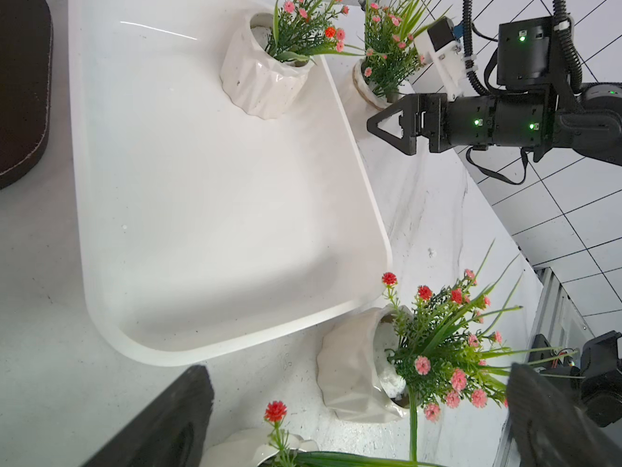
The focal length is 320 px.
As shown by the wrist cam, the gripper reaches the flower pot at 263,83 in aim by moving up.
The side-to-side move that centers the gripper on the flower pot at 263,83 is 0.097 m to the left.
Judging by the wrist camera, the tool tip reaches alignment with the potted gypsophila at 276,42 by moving up.
